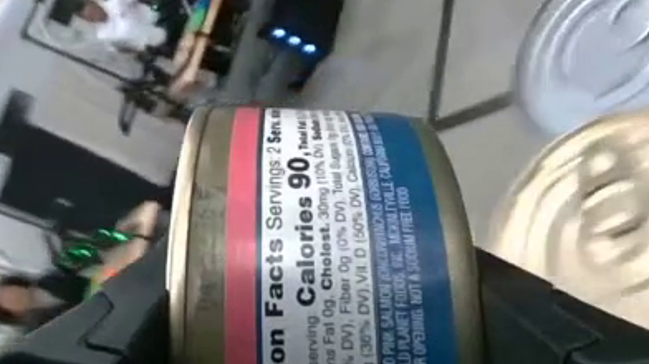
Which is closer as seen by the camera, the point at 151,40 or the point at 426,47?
the point at 426,47

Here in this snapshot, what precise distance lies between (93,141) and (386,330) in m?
4.369

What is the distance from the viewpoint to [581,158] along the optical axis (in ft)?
0.639

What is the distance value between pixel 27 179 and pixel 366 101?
8.648 ft

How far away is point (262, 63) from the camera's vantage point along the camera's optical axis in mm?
4148

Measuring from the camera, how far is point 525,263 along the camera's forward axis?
0.201m

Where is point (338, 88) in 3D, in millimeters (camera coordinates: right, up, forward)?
(77, 575, 3306)

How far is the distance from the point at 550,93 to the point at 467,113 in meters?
2.026

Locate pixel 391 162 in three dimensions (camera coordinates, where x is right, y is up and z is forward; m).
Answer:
(0.011, 0.003, 0.091)

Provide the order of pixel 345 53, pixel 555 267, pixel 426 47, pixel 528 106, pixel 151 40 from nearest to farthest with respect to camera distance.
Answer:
pixel 555 267 → pixel 528 106 → pixel 426 47 → pixel 345 53 → pixel 151 40

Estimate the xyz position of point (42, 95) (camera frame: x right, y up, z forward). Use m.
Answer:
(-2.217, 0.680, 3.937)

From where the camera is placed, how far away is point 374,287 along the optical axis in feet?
0.260

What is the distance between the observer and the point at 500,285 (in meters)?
0.079

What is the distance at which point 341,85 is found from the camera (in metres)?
3.293

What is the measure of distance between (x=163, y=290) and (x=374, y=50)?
3.097 meters

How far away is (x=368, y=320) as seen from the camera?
7.8cm

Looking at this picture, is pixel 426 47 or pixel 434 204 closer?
pixel 434 204

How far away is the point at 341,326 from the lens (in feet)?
0.255

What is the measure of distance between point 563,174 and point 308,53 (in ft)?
11.982

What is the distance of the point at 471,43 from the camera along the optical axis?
92.06 inches

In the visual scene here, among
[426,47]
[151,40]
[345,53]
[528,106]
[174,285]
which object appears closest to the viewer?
[174,285]

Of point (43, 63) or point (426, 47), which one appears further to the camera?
point (43, 63)

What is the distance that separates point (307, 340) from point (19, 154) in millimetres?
4390
